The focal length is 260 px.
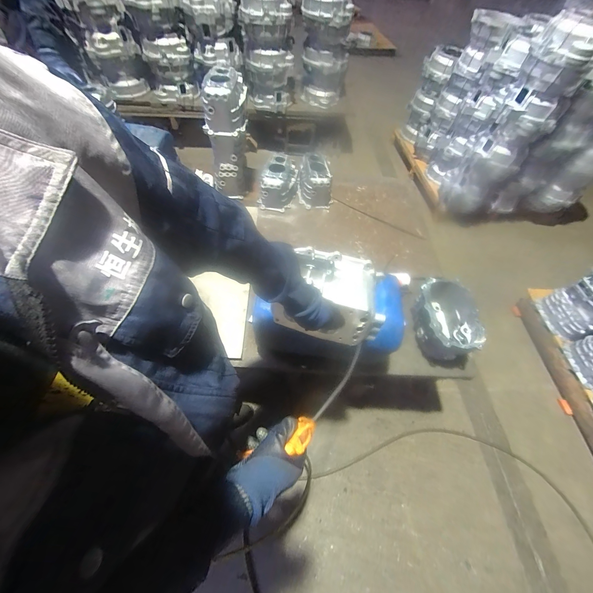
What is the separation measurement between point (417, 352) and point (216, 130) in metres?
1.25

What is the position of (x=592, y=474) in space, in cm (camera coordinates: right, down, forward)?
(146.8, 88.1, 127.4)

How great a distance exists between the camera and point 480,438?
130.7 cm

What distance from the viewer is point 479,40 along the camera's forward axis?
1789 millimetres

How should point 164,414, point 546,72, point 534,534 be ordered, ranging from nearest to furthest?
point 164,414
point 534,534
point 546,72

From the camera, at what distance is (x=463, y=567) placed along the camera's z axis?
3.476 ft

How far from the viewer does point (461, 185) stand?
7.377 ft

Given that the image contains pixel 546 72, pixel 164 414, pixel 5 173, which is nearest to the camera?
pixel 5 173

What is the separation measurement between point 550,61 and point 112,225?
82.84 inches

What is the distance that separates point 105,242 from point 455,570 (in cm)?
164.4

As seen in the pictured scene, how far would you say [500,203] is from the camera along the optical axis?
220.8 cm

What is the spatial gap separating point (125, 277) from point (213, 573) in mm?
1392

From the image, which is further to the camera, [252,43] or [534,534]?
[252,43]

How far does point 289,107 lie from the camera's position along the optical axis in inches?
84.62

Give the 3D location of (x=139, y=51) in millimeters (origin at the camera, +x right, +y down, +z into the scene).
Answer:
(-1130, -1768, 1854)

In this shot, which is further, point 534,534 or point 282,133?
point 282,133

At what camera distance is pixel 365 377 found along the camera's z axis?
3.237 ft

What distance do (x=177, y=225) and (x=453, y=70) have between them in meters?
2.83

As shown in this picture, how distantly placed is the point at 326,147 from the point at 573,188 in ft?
6.31

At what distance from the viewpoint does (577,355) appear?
1.43 meters

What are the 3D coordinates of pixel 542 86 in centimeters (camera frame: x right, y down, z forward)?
(133.7, -114.4, 139.8)

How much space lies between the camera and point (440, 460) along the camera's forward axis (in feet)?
4.12

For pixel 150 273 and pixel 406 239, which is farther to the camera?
pixel 406 239
